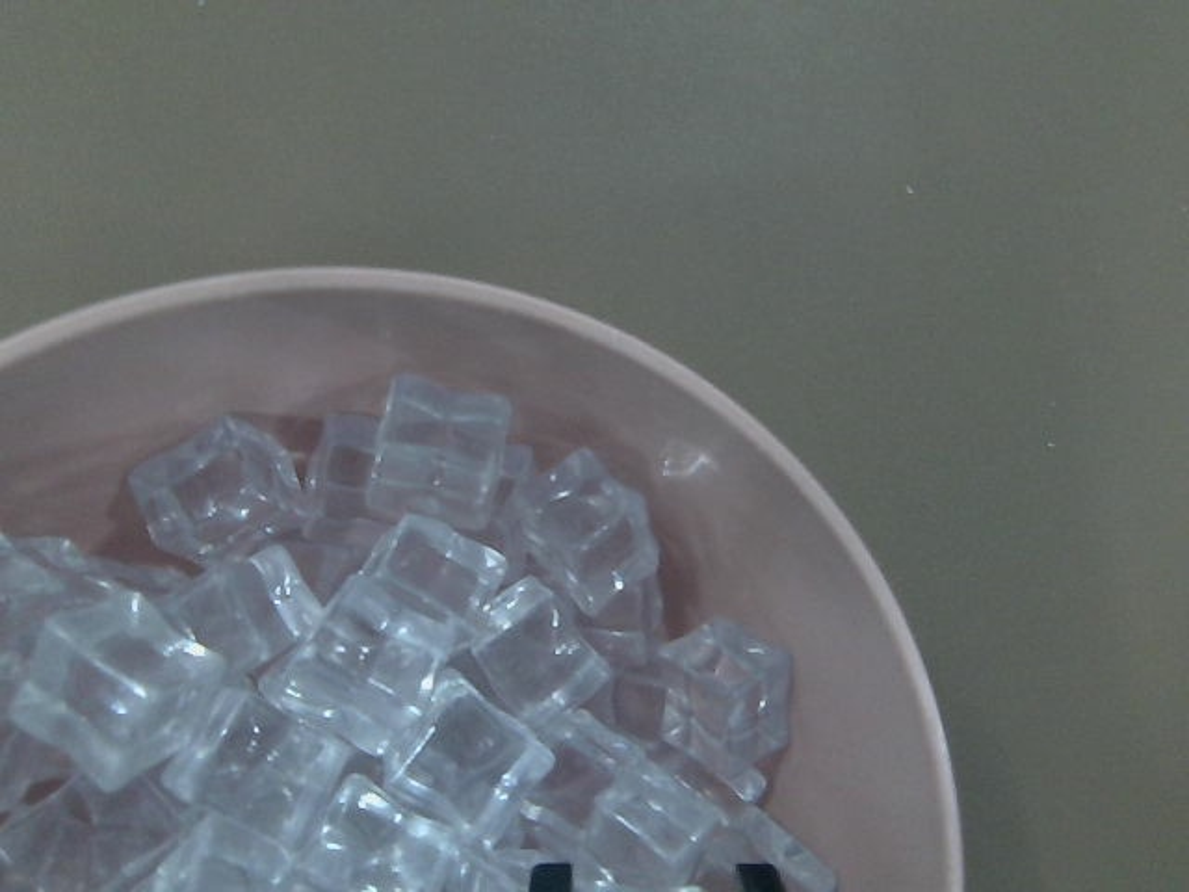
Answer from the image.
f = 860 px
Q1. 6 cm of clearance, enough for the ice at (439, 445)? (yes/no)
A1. yes

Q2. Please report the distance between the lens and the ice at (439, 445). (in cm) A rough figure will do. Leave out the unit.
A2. 17

